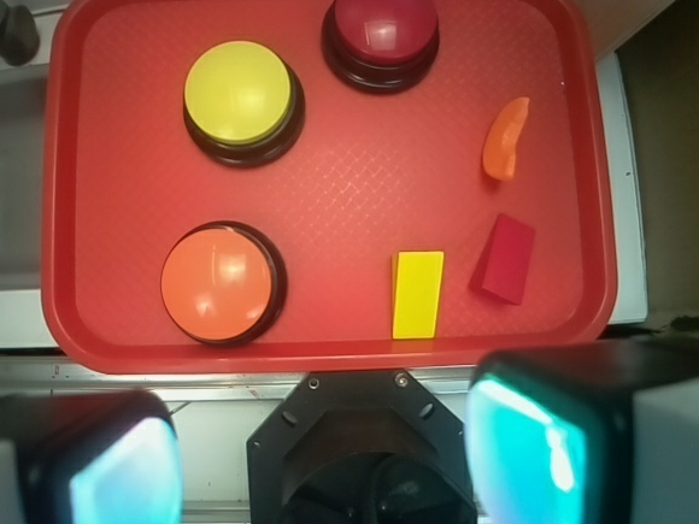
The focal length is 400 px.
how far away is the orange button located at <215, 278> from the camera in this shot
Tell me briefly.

Its depth is about 24.0 cm.

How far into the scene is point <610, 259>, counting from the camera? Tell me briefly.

I'd estimate 29.0 cm.

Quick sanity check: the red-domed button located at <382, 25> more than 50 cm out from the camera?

no

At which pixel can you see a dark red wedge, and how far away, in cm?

<504, 258>, 29.0 cm

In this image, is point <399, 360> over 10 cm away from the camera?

yes

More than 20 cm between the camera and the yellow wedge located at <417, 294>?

yes

